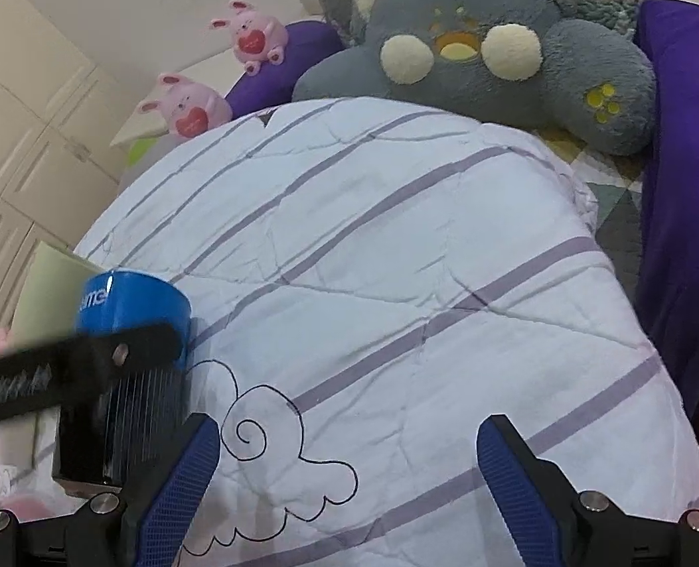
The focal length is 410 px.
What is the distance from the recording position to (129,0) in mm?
1096

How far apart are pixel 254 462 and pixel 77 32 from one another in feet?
6.820

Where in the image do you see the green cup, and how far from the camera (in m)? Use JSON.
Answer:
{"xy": [49, 298], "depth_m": 0.228}

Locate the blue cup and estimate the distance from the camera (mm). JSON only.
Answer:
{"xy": [135, 305], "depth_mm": 179}

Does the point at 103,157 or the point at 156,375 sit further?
the point at 103,157

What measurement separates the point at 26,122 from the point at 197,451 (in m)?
2.024

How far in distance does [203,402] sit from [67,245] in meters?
1.907

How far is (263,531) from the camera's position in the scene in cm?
14.3

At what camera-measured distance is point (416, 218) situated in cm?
18.7

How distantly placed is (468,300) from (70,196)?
201.3cm

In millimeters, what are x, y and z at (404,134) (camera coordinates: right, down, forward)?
(31, -85, 221)

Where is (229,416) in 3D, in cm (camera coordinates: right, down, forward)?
(-5.7, 6.2, 18.0)

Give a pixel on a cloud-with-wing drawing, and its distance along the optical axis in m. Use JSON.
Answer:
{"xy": [281, 457], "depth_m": 0.157}

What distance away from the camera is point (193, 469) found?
0.093 metres

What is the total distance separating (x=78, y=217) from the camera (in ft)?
5.361

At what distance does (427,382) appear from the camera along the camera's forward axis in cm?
14.7

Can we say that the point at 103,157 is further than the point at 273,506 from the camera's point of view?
Yes

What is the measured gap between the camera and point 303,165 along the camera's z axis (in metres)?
0.248

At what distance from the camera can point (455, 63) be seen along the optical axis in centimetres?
56.9

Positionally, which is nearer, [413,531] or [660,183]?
[413,531]
